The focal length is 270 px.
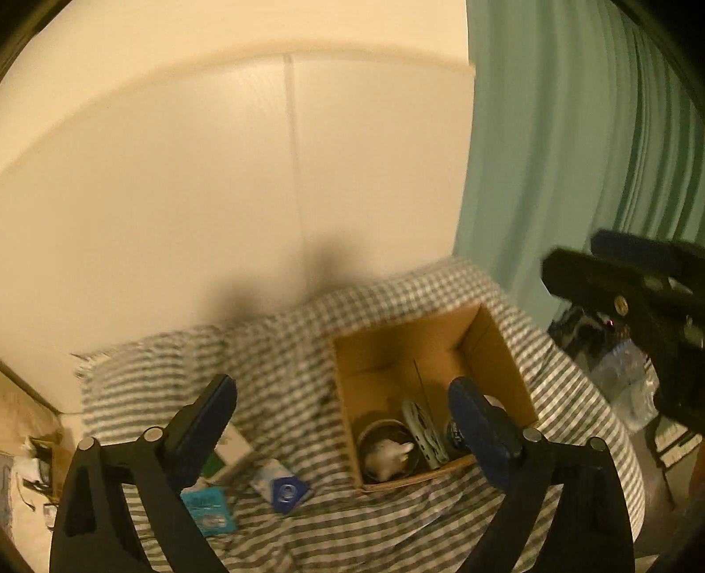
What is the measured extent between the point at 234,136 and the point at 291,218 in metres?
0.150

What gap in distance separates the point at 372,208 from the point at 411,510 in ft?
1.413

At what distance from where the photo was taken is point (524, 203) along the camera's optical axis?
669 millimetres

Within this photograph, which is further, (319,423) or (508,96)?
(508,96)

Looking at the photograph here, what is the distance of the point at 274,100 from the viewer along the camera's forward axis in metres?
0.277

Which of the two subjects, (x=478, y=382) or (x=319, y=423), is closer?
(x=319, y=423)

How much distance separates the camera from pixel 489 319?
0.335 m

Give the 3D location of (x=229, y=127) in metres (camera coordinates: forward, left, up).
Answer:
(0.276, 0.152, 0.203)

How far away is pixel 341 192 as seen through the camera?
396 mm

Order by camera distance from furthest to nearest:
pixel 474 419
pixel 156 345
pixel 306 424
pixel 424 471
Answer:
pixel 156 345, pixel 306 424, pixel 424 471, pixel 474 419

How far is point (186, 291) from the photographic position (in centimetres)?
38.3

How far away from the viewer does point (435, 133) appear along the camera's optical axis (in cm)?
38.5

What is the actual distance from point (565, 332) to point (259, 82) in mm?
1842

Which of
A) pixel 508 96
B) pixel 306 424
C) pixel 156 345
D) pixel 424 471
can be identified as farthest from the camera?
pixel 508 96

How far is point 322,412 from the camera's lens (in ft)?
1.128

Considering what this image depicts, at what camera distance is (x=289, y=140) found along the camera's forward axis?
0.319 meters

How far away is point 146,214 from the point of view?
0.288 metres

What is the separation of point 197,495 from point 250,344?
24.7 centimetres

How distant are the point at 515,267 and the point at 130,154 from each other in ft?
3.354

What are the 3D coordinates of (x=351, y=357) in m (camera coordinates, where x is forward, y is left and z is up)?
(0.348, 0.001, -0.093)

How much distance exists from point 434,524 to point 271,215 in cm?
45.3

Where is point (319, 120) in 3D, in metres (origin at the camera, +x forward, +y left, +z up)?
(0.317, 0.042, 0.224)

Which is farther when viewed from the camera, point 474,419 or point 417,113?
point 417,113
